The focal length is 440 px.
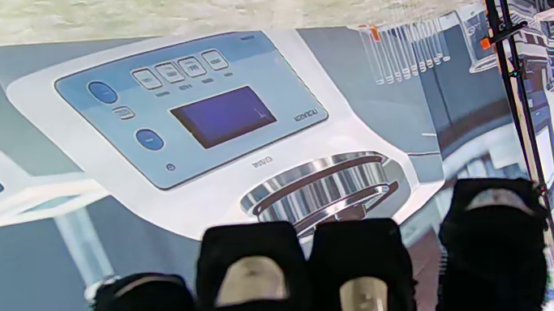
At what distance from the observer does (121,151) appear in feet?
1.824

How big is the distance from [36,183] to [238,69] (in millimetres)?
306

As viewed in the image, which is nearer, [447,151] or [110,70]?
[110,70]

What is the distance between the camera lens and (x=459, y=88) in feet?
3.563

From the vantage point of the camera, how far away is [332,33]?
0.832m

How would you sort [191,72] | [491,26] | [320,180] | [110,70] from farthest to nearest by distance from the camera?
[491,26] → [320,180] → [191,72] → [110,70]

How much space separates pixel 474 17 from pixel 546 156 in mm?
713

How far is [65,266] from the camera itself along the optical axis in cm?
49.2

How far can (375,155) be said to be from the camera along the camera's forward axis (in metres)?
0.830

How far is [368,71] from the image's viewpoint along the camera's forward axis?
879 millimetres

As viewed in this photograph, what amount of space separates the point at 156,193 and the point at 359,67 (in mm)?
476

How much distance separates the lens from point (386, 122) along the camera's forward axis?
0.875m

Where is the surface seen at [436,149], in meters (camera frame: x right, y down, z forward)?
(0.365, -0.016, 0.974)

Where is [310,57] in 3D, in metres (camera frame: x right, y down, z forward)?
(0.061, -0.166, 0.784)

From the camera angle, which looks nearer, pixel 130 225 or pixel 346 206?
pixel 130 225

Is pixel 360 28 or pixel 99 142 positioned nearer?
pixel 99 142

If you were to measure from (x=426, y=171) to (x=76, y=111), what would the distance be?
666mm

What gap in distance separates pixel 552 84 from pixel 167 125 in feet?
5.531

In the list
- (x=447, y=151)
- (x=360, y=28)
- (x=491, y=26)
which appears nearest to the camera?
(x=360, y=28)

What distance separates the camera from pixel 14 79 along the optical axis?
1.691 ft

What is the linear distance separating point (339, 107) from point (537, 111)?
1.090m

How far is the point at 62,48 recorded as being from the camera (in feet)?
1.803

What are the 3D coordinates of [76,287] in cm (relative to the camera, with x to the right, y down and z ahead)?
(-20.3, 13.8, 49.2)
